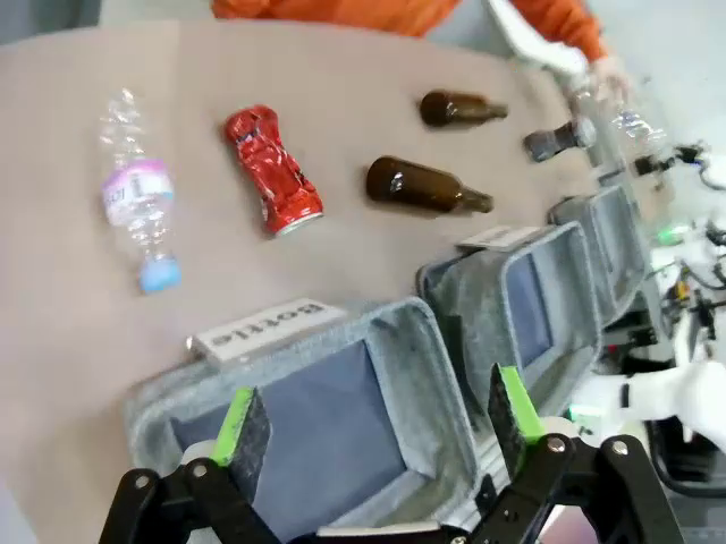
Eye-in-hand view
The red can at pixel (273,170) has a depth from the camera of 36 centimetres.
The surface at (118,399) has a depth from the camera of 28 centimetres.
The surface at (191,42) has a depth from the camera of 37 centimetres.
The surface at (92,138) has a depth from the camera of 30 centimetres.
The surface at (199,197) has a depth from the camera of 35 centimetres.
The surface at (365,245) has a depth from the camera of 45 centimetres.
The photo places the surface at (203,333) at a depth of 33 centimetres.
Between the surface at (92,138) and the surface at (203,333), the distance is 20 centimetres.
